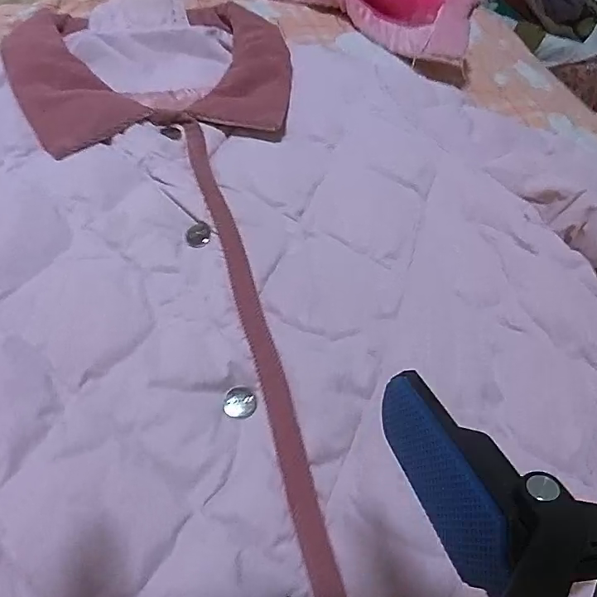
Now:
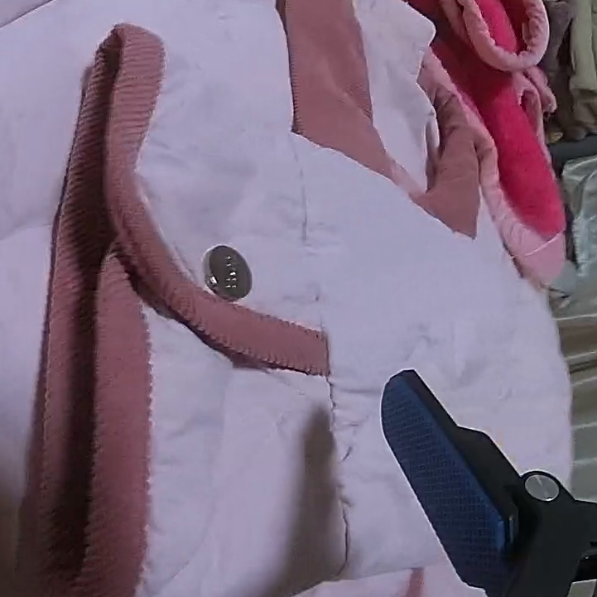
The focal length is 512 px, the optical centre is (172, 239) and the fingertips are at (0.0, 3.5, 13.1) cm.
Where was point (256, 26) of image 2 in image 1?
out of view
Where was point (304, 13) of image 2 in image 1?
[19, 73]
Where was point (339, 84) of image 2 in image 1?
[64, 88]
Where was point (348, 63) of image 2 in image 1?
[64, 73]
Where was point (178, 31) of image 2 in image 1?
out of view
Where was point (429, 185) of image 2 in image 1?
[219, 82]
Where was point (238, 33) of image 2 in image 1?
out of view
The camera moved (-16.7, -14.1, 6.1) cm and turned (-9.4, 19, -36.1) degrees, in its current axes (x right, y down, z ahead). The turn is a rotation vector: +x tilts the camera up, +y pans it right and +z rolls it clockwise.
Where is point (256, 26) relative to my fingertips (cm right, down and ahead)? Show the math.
In image 1: out of view, so can't triangulate
Depth: about 21.4 cm
Right of the camera: about 3.8 cm
Down from the camera: about -9.6 cm
Offset = (right, down, depth) - fingertips = (3.8, -9.6, 21.4) - (0.0, 3.5, 13.1) = (3.8, -13.1, 8.3) cm
Between the fingers? no
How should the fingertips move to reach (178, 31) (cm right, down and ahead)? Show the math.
In image 1: out of view, so can't triangulate
Depth: about 18.0 cm
Right of the camera: about 0.2 cm
Down from the camera: about -7.8 cm
Offset = (right, down, depth) - fingertips = (0.2, -7.8, 18.0) - (0.0, 3.5, 13.1) = (0.2, -11.3, 4.9) cm
Between the fingers? no
